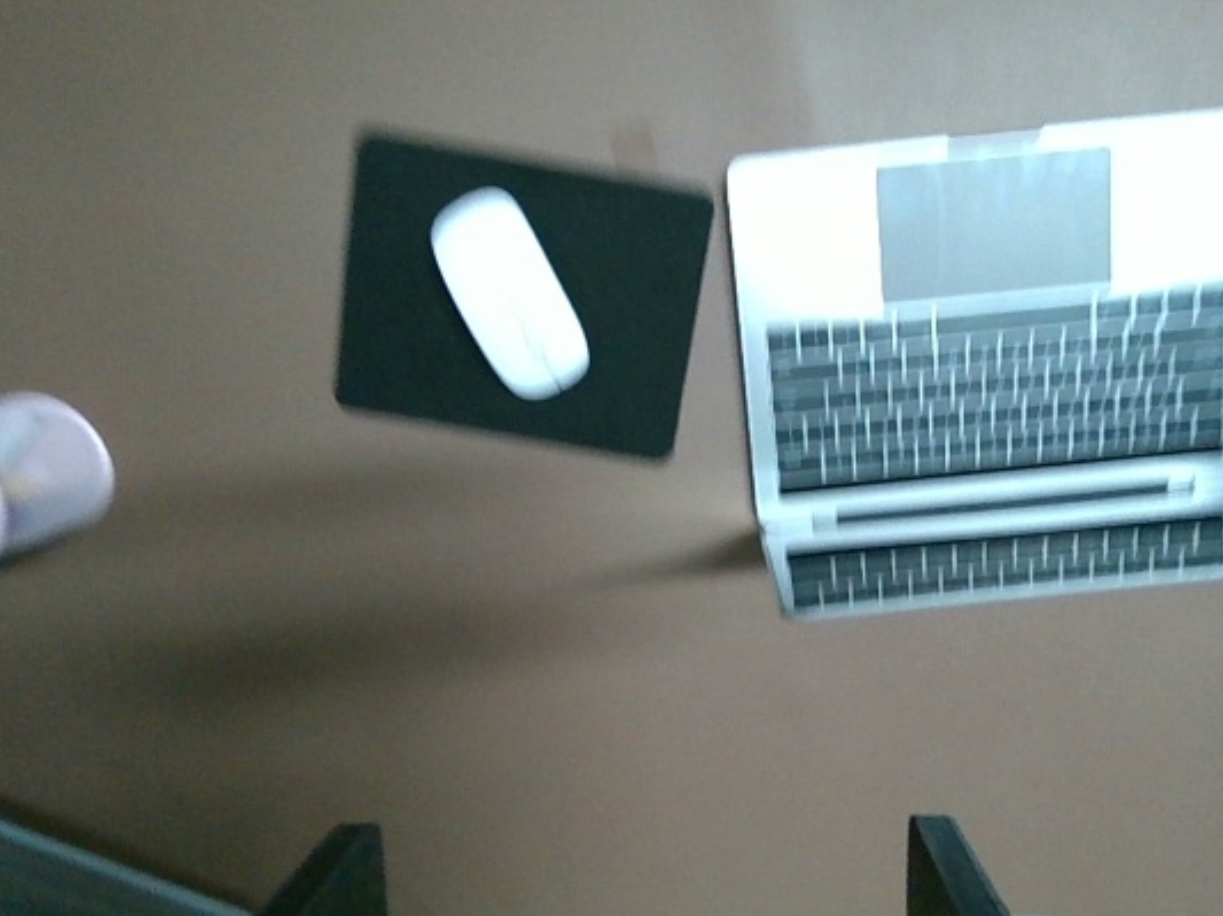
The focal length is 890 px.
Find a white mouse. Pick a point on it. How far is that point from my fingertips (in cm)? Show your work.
Where the fingertips would meet: pixel (651, 839), depth ≈ 16.4 cm
White mouse: pixel (512, 304), depth ≈ 49.8 cm
Ahead = object depth - fingertip depth = 49.8 - 16.4 = 33.4 cm
Right of the fingertips ≈ -9.9 cm
Down from the fingertips ≈ -17.4 cm
Total distance = sqrt(ahead^2 + right^2 + down^2) = sqrt(33.4^2 + (-9.9)^2 + (-17.4)^2) = 38.9 cm
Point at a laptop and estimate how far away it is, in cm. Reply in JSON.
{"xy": [999, 327], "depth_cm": 51.9}
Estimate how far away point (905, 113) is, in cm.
49.9
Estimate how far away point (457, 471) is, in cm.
54.4
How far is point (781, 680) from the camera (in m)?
0.58
